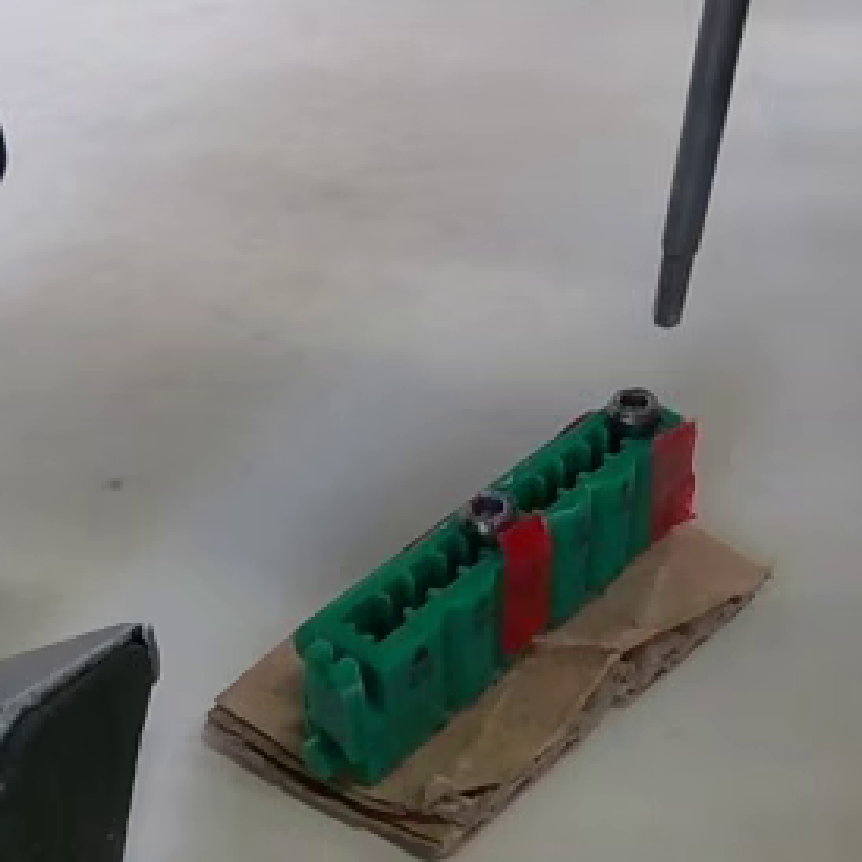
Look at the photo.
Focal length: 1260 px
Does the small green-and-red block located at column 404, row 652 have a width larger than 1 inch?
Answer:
no
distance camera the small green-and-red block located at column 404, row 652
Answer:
approx. 103 millimetres
